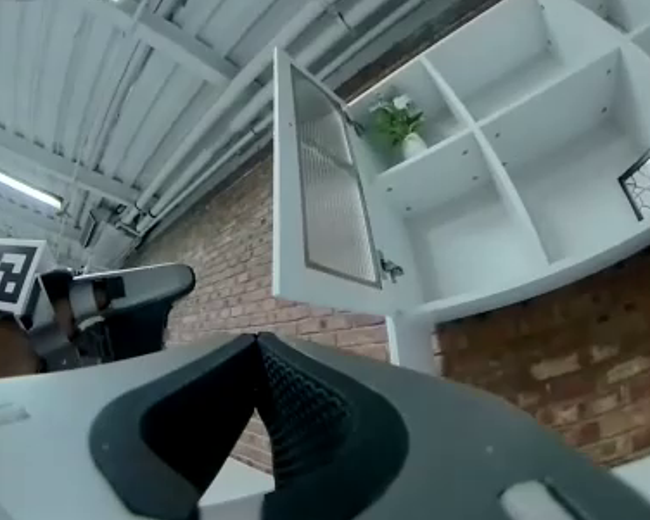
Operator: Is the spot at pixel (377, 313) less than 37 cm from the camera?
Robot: no
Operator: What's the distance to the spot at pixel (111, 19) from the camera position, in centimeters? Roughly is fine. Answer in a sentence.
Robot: The spot at pixel (111, 19) sits 72 cm from the camera.
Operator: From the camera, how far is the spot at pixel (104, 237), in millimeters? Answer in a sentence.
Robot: The spot at pixel (104, 237) is at a depth of 2730 mm.
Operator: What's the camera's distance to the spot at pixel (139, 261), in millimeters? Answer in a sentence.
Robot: From the viewpoint of this photo, the spot at pixel (139, 261) is 2884 mm away.
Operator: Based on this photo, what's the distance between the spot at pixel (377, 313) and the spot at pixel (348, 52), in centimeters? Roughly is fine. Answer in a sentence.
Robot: As the crow flies, the spot at pixel (377, 313) to the spot at pixel (348, 52) is 129 cm.
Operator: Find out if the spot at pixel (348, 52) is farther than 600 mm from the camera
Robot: yes
